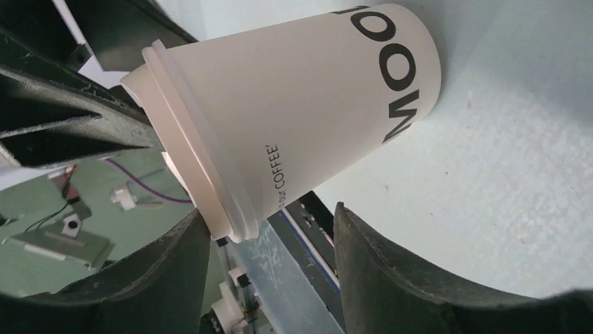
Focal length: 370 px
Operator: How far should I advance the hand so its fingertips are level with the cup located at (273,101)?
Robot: 1.6 centimetres.
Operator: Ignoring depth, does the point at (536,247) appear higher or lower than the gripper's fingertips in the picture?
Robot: Lower.
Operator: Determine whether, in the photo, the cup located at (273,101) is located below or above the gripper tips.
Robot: Above.
